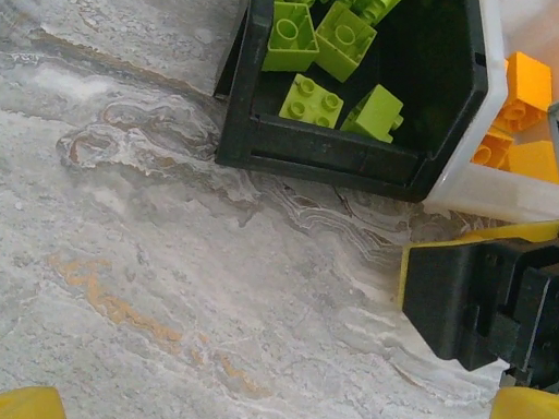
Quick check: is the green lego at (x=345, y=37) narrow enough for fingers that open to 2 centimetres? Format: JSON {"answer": false}
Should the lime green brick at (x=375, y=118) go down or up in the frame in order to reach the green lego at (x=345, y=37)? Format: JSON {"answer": "up"}
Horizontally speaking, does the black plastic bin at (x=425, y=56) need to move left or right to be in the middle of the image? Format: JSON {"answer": "left"}
